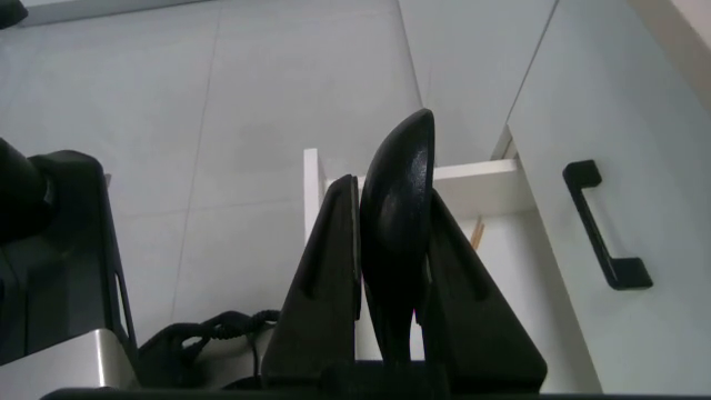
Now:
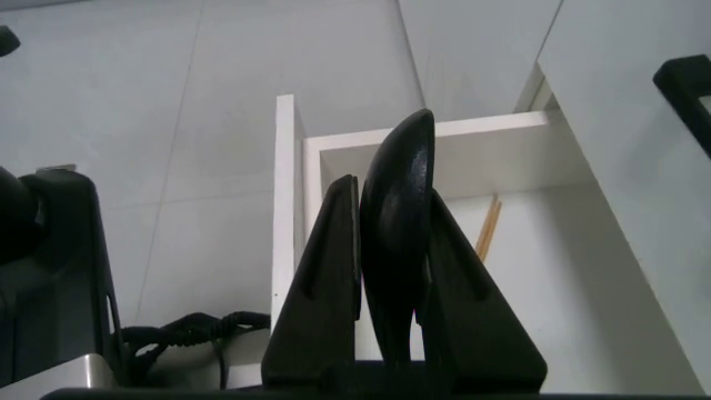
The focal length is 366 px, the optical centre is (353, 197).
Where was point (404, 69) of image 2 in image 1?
[408, 83]
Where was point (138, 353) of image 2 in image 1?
[184, 345]
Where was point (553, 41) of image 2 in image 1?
[517, 113]
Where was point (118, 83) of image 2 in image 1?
[142, 96]
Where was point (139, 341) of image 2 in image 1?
[183, 335]
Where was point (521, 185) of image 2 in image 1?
[499, 211]
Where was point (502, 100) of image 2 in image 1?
[484, 143]
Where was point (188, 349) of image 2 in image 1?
[227, 341]
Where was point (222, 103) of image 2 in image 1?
[240, 116]
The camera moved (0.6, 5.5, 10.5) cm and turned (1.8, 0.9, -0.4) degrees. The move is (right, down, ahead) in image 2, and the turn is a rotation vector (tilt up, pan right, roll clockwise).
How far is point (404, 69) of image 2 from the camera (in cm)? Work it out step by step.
In image 1: (408, 83)
Lens distortion: small
Without the rotation = (408, 83) rotated by (-1.8, -0.9, 0.4) degrees = (402, 96)
Shift in y = 96 - 69 = 27 px
Pixels from centre = 96 - 197 = -101 px
Depth = (focal length × move down - pixels from centre × move ahead) / shift = (366 × 5.5 - (-101) × 10.5) / 27 = (2013 - (-1060.5)) / 27 = 3073.5 / 27 = 113.8 cm
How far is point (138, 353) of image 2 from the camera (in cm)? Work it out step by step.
In image 1: (184, 345)
Lens distortion: small
Without the rotation = (184, 345) rotated by (-1.8, -0.9, 0.4) degrees = (174, 358)
Shift in x = 174 - 138 = 36 px
Pixels from centre = 174 - 353 = -179 px
Depth = (focal length × move right - pixels from centre × move ahead) / shift = (366 × 0.6 - (-179) × 10.5) / 36 = (219.6 - (-1879.5)) / 36 = 2099.1 / 36 = 58.3 cm
